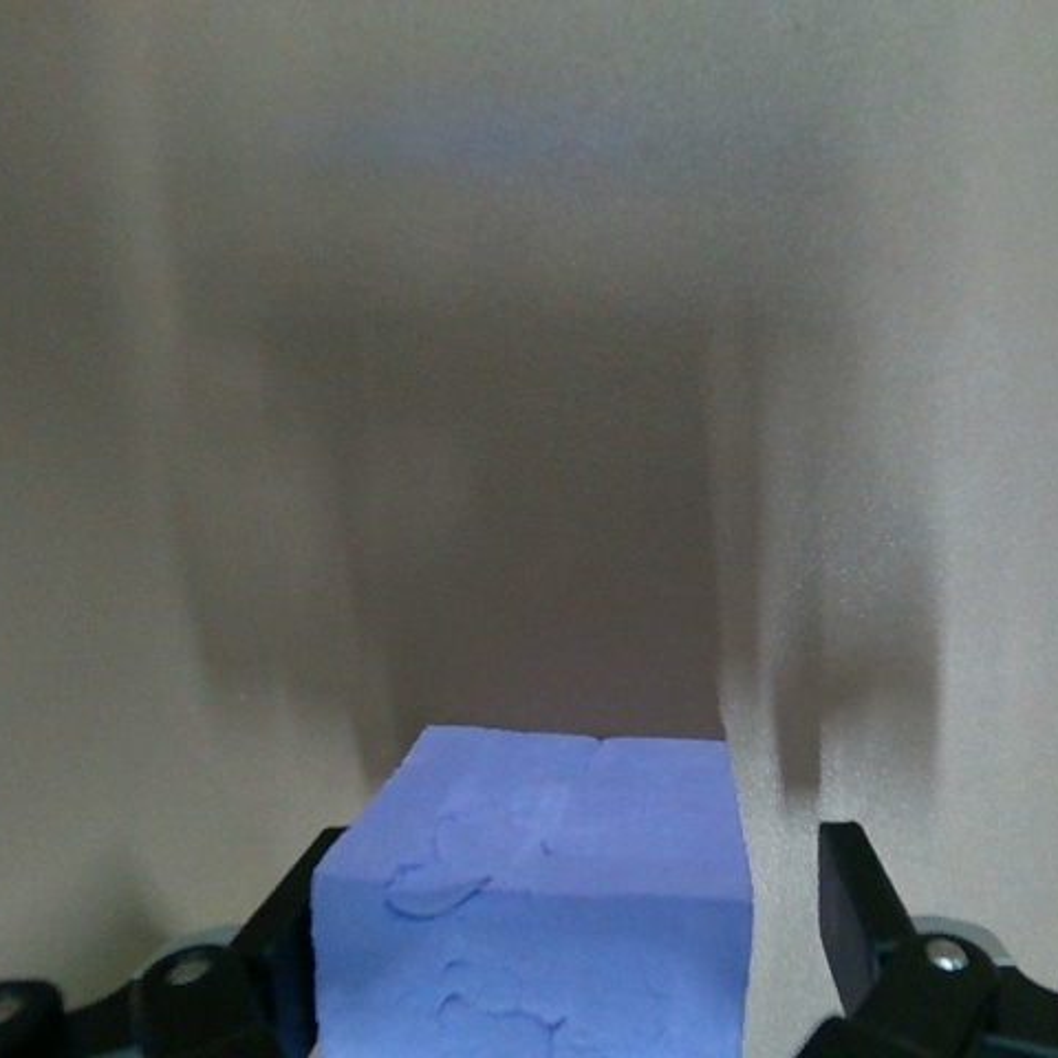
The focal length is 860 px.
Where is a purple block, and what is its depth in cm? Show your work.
Pixel: (536, 893)
Edge pixels: (314, 892), (750, 892)
Span in the image = 750 - 314 = 436 px
Actual span ≈ 5.9 cm
Depth = focal length * actual span / span in the image = 860 * 5.9 / 436 = 11.6 cm
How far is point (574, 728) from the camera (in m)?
0.170
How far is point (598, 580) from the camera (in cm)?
16.6
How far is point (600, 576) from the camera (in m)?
0.165
